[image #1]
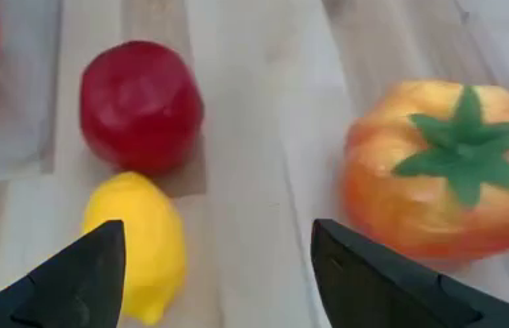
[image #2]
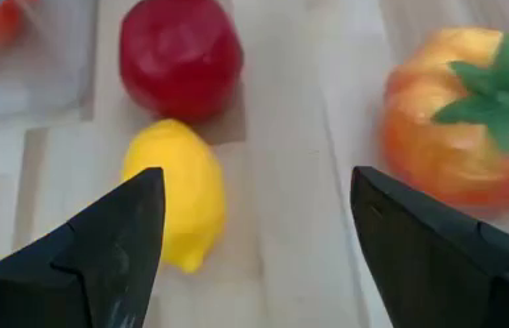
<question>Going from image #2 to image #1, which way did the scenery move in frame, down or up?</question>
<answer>Down</answer>
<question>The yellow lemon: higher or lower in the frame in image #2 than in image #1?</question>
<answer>Higher</answer>
